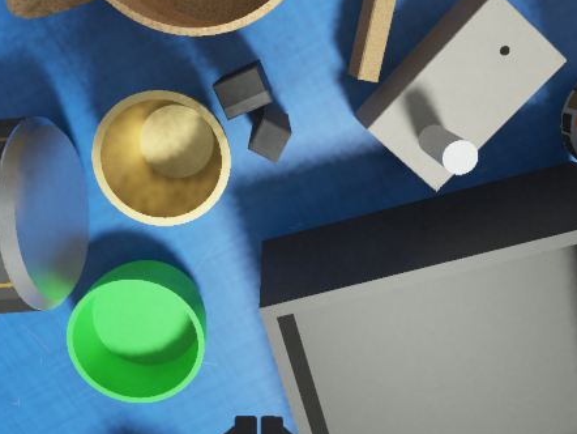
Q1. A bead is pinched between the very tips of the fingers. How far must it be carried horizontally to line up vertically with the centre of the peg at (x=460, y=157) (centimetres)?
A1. 9.9

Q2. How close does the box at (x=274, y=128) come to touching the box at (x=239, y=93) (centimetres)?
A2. 0.5

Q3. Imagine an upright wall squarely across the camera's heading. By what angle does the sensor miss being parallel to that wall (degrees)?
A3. 70

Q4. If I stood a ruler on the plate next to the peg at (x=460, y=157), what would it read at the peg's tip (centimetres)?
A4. 3.4

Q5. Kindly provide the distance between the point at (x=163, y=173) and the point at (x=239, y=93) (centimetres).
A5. 7.9

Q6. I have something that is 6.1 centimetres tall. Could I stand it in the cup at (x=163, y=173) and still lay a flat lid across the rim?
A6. No

